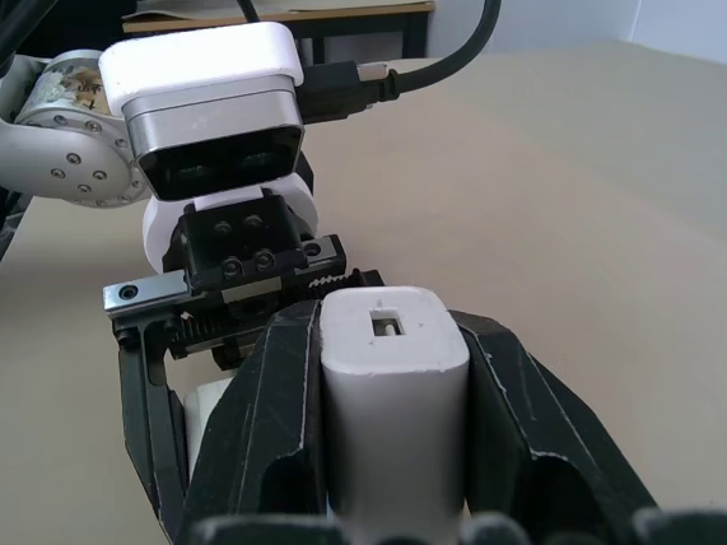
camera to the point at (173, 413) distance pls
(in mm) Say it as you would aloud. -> One hundred thirty-one millimetres.
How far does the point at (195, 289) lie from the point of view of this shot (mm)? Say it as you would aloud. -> One hundred forty-seven millimetres.
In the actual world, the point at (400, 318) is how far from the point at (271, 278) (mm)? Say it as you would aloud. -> Seventy-seven millimetres.
